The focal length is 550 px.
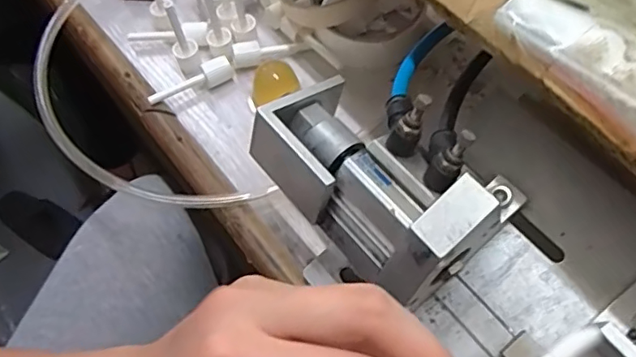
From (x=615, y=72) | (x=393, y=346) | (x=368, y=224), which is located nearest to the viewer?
(x=393, y=346)

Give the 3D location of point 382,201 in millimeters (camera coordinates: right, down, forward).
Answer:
(30, 11, 258)

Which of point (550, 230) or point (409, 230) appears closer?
point (409, 230)

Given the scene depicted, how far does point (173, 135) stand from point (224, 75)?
0.205 ft

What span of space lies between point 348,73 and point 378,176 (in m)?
0.162

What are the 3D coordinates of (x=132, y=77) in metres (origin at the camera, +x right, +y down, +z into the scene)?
(-0.141, -0.077, 0.418)

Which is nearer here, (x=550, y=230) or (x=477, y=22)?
(x=477, y=22)

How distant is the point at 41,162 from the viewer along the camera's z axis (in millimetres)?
1205

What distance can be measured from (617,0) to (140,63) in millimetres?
337

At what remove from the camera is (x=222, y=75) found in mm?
416

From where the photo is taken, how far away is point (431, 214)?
24.7cm

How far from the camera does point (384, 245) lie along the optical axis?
0.886 ft

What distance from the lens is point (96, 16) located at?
46.3cm

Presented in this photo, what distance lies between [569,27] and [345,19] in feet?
0.631

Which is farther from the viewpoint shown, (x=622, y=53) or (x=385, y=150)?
(x=385, y=150)

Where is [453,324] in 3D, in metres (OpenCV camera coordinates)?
(0.073, 0.079, 0.296)

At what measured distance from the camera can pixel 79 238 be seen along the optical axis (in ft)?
1.400

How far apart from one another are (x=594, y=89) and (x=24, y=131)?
4.235ft

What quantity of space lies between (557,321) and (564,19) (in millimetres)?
149

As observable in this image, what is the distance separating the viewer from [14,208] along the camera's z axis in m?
1.206

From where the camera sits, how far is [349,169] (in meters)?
0.270

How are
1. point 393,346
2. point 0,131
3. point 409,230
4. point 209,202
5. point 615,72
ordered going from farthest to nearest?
point 0,131, point 209,202, point 409,230, point 615,72, point 393,346

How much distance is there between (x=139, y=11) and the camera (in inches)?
18.15
